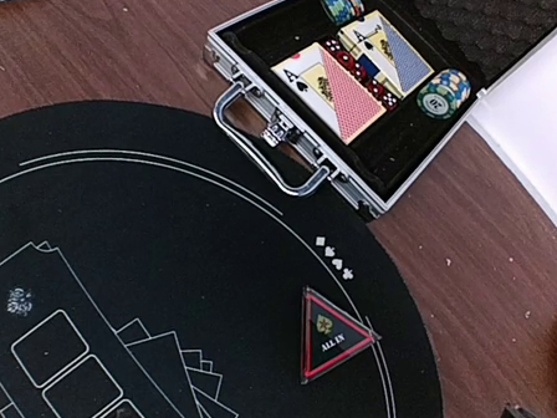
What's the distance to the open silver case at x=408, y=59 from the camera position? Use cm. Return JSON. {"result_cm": 39.3}
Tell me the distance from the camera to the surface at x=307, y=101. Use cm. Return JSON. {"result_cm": 33.5}
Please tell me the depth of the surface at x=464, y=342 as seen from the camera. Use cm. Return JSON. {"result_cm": 32.7}
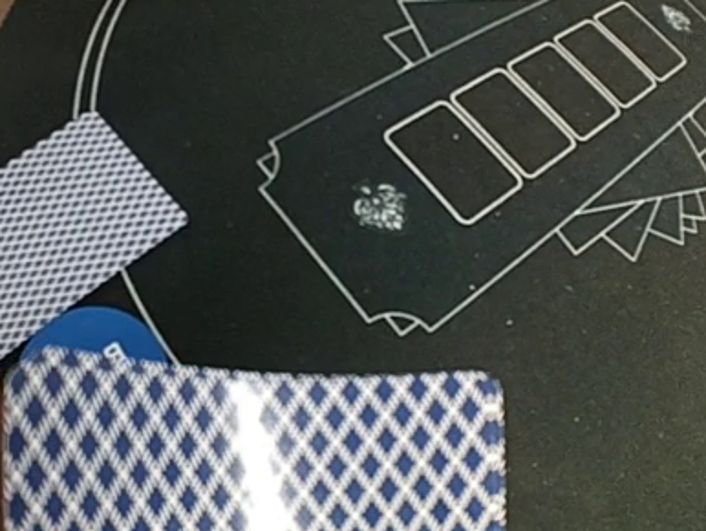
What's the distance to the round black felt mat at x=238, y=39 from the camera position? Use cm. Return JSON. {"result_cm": 23.2}
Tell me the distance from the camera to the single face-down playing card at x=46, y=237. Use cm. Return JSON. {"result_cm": 18.6}
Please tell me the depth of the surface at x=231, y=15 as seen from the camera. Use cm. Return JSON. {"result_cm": 23.8}
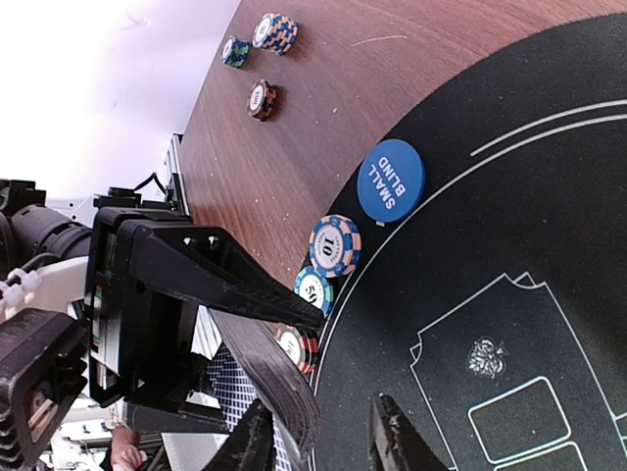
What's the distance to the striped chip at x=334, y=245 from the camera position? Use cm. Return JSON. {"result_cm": 21.0}
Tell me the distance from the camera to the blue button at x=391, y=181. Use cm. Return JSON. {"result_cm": 18.6}
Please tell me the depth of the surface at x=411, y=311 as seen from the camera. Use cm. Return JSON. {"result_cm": 17.2}
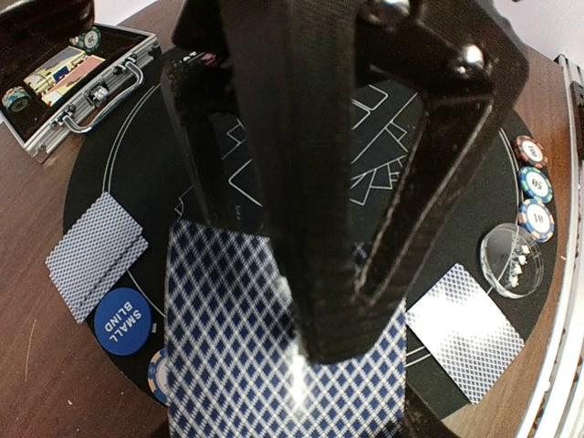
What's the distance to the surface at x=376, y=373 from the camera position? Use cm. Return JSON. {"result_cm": 6.8}
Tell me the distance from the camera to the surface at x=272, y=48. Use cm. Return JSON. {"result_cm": 3.1}
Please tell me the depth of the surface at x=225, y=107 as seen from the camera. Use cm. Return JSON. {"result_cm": 9.4}
